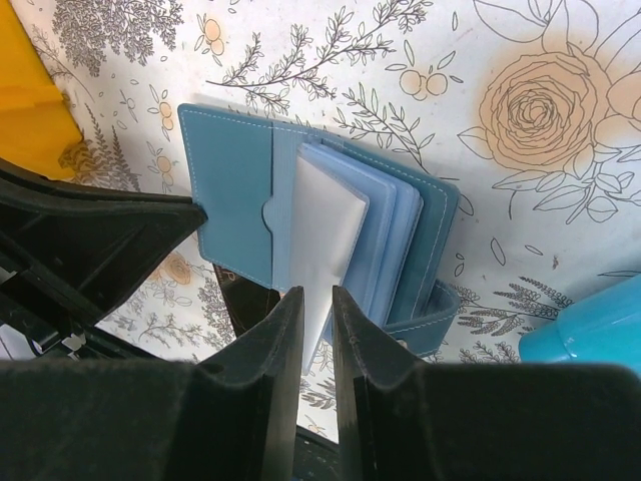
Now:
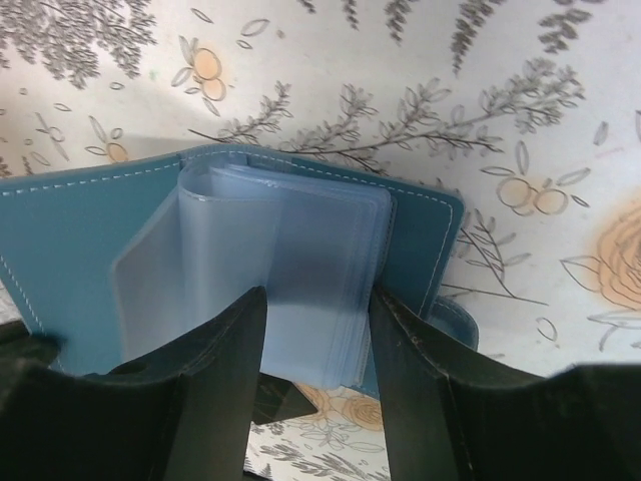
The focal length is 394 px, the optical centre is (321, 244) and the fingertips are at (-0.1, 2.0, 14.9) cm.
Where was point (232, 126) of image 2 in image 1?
[230, 72]
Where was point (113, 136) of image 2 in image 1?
[163, 97]
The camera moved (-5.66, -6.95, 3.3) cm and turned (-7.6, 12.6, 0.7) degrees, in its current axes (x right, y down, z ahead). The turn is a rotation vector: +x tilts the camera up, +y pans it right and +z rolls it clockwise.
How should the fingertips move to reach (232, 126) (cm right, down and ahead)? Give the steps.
Same point in image 1: (230, 72)
Lens distortion: small
With the camera's turn undone = (230, 72) rotated by (7.6, -12.6, -0.7) degrees = (118, -11)
Parallax in y = -11 − 126 = -137 px
Pixels from centre = -11 − 244 = -255 px
Depth = (focal length × move down − pixels from centre × move ahead) ÷ parallax = (394 × (-6.95) − (-255) × 3.3) ÷ (-137) = (-2738.3 − (-841.5)) ÷ (-137) = -1896.8 ÷ (-137) = 13.8 cm
Right of the camera = (x − centre x) × depth ÷ focal length = (232 − 321) × 13.8 ÷ 394 = -3.1 cm
Down from the camera = (y − centre y) × depth ÷ focal length = (126 − 244) × 13.8 ÷ 394 = -4.1 cm
From the fingertips = (right, down, depth) − fingertips = (-3.1, -4.1, 13.8) − (-0.1, 2.0, 14.9) = (-3.0, -6.1, -1.1) cm
Between the fingers? no
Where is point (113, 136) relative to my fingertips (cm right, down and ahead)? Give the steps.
Same point in image 1: (163, 97)
Lens distortion: small
With the camera's turn undone = (163, 97) rotated by (7.6, -12.6, -0.7) degrees = (32, 12)
Parallax in y = 12 − 136 = -124 px
Pixels from centre = 12 − 244 = -232 px
Depth = (focal length × move down − pixels from centre × move ahead) ÷ parallax = (394 × (-6.95) − (-232) × 3.3) ÷ (-124) = (-2738.3 − (-765.6)) ÷ (-124) = -1972.7 ÷ (-124) = 15.9 cm
Right of the camera = (x − centre x) × depth ÷ focal length = (113 − 321) × 15.9 ÷ 394 = -8.4 cm
Down from the camera = (y − centre y) × depth ÷ focal length = (136 − 244) × 15.9 ÷ 394 = -4.4 cm
From the fingertips = (right, down, depth) − fingertips = (-8.4, -4.4, 15.9) − (-0.1, 2.0, 14.9) = (-8.3, -6.4, 1.0) cm
Between the fingers? no
